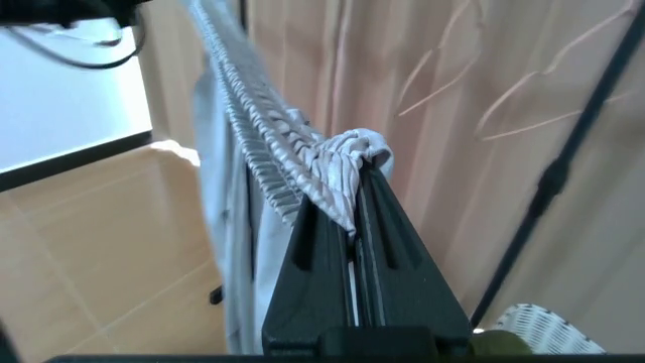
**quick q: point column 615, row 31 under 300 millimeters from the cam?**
No

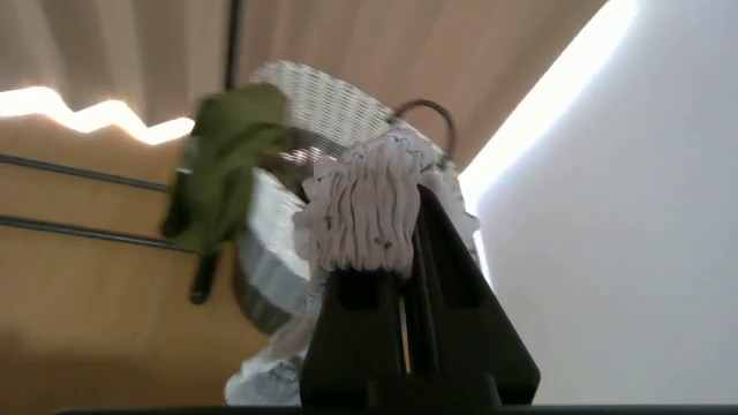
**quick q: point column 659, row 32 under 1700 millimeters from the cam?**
Yes

